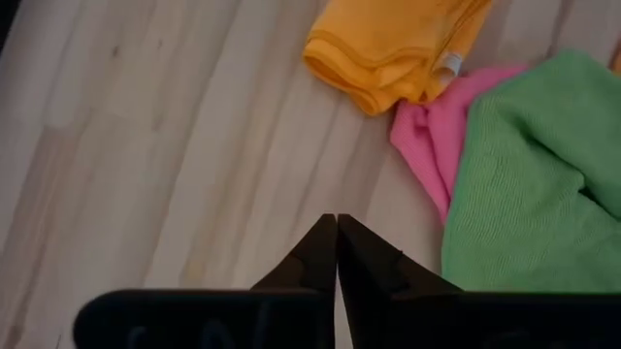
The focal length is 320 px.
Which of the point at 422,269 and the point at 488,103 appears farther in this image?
the point at 488,103

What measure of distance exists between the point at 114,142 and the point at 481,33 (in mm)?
296

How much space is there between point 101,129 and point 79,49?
5.5 centimetres

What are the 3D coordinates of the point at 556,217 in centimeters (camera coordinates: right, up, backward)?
(17.0, -2.8, -21.7)

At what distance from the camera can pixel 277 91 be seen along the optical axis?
0.232 metres

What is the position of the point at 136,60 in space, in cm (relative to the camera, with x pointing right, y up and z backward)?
(-12.2, 8.1, -21.5)

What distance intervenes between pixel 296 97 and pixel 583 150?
212mm

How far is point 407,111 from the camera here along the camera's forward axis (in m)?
0.229

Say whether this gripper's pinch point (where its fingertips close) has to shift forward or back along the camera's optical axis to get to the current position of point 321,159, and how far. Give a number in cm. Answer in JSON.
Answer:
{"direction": "forward", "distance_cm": 12.8}

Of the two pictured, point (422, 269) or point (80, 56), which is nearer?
point (422, 269)

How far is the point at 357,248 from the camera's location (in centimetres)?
7.7

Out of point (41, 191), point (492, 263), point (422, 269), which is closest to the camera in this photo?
point (422, 269)

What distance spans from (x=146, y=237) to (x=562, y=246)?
304mm

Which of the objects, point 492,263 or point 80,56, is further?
point 492,263

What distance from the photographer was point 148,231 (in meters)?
0.219

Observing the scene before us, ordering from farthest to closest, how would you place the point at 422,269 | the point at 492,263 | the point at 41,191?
the point at 492,263 → the point at 41,191 → the point at 422,269

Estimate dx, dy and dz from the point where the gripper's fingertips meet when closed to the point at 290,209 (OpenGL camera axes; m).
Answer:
(-0.027, -0.005, -0.125)

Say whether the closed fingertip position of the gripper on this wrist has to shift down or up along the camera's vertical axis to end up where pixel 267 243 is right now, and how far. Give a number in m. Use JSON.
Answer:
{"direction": "down", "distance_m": 0.030}

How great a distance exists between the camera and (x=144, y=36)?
8.50 inches

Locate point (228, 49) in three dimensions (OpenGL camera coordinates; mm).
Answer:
(-61, 92, -225)

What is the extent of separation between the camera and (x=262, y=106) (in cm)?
23.0

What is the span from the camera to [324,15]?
0.208 meters

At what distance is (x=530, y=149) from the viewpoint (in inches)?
8.76

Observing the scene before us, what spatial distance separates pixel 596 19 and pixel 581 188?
0.158 m

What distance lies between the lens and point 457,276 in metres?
0.243

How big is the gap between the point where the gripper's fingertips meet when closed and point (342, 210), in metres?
0.132

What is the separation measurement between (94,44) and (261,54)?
0.112 m
